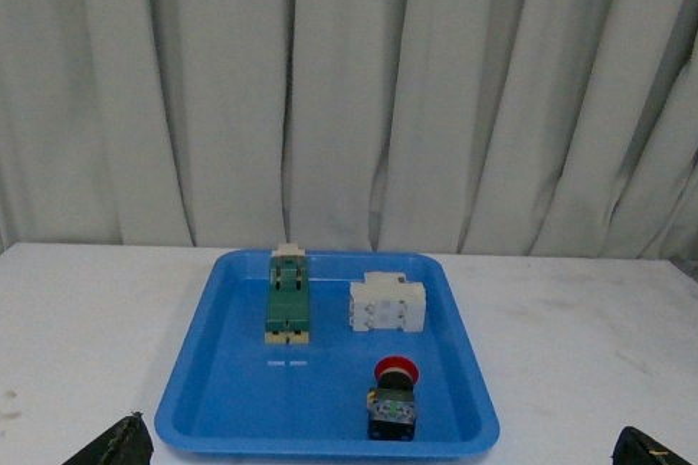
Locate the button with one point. [392, 398]
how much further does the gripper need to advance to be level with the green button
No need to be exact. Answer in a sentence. The camera can't see the green button from here.
